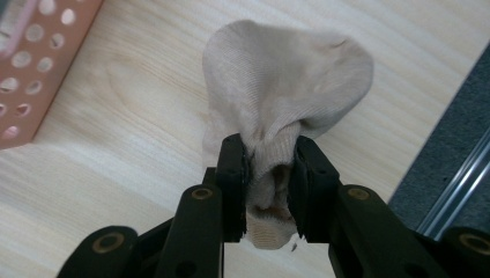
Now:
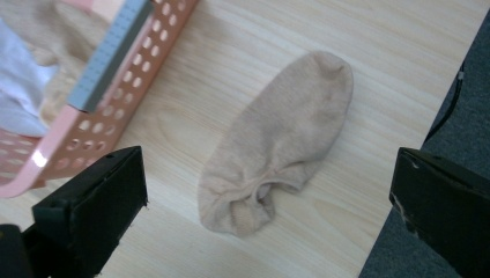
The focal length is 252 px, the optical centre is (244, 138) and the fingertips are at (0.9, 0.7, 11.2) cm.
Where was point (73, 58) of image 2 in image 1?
out of view
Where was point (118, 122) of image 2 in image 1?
[46, 76]
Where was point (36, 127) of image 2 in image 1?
out of view
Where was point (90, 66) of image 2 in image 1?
out of view
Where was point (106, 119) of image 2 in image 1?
[23, 73]
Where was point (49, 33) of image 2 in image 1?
out of view
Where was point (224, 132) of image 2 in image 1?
[200, 94]
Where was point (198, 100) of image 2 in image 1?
[163, 48]
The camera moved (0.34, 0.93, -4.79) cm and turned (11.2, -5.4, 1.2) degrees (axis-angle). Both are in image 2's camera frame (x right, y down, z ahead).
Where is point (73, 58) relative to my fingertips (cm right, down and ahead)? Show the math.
Match in image 1: out of view, so can't triangulate
Depth ≈ 19.7 cm
Right of the camera ≈ -13.6 cm
Down from the camera ≈ -6.3 cm
From the fingertips = (right, down, depth) − fingertips = (-13.6, -6.3, 19.7) − (0.9, 0.7, 11.2) = (-14.5, -7.0, 8.5) cm
Between the fingers? no
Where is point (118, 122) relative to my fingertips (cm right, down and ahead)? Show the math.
Match in image 1: (46, 76)
Lens distortion: small
Corrected for the turn = (46, 76) rotated by (-11.2, 5.4, -1.2) degrees = (86, 132)
Disparity in x = 86 − 118 = -32 px
Pixels from centre = 86 − 244 = -158 px
Depth = (focal length × move right − pixels from centre × move ahead) / disparity = (252 × 0.34 − (-158) × (-4.79)) / (-32) = (85.68 − 756.82) / (-32) = -671.14 / (-32) = 21.0 cm
Right of the camera = (x − centre x) × depth / focal length = (118 − 244) × 21.0 / 252 = -10.5 cm
Down from the camera = (y − centre y) × depth / focal length = (122 − 138) × 21.0 / 252 = -1.3 cm
From the fingertips = (right, down, depth) − fingertips = (-10.5, -1.3, 21.0) − (0.9, 0.7, 11.2) = (-11.4, -2.0, 9.8) cm
Between the fingers? no
